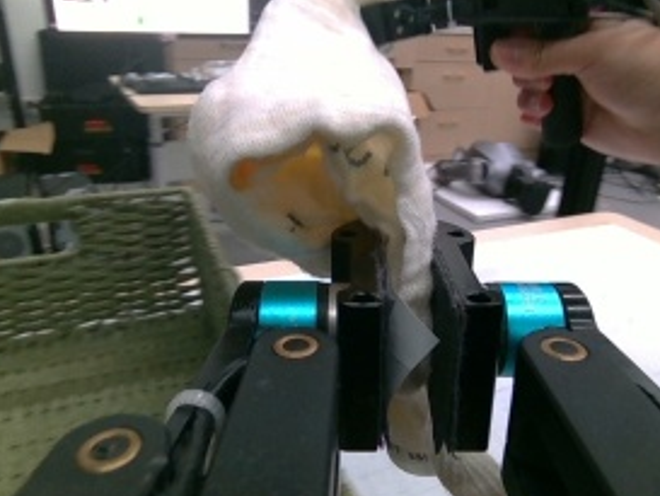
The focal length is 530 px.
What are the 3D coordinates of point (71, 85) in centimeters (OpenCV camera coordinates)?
(-129.3, -81.4, 262.9)

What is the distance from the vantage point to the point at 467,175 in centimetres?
268.7

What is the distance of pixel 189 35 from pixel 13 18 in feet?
5.07

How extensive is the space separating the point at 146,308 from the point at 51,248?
1.26 m

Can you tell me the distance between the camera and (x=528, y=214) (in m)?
2.55

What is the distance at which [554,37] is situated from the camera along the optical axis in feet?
0.94

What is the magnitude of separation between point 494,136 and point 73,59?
2.44m

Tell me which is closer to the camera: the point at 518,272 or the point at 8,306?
the point at 8,306

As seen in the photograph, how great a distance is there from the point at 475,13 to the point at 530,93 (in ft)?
0.22

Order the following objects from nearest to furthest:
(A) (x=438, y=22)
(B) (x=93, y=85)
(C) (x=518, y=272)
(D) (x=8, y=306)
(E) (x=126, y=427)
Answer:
1. (E) (x=126, y=427)
2. (A) (x=438, y=22)
3. (D) (x=8, y=306)
4. (C) (x=518, y=272)
5. (B) (x=93, y=85)

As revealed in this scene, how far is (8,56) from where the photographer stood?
256.0 centimetres

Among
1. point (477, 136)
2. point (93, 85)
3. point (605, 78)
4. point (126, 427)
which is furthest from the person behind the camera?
point (477, 136)

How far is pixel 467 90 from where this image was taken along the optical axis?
3.10 m

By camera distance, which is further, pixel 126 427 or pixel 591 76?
pixel 591 76

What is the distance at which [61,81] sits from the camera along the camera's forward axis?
103.13 inches

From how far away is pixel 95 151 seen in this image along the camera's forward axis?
8.594ft

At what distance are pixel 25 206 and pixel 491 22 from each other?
0.34 meters

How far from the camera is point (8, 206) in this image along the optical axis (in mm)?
384

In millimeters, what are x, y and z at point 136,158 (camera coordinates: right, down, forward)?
(-977, -456, 2670)

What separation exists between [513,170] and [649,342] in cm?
228.0

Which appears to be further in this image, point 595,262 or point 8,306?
point 595,262

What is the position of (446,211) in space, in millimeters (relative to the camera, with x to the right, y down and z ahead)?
(570, -178, 2542)

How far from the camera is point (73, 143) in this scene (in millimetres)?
2579
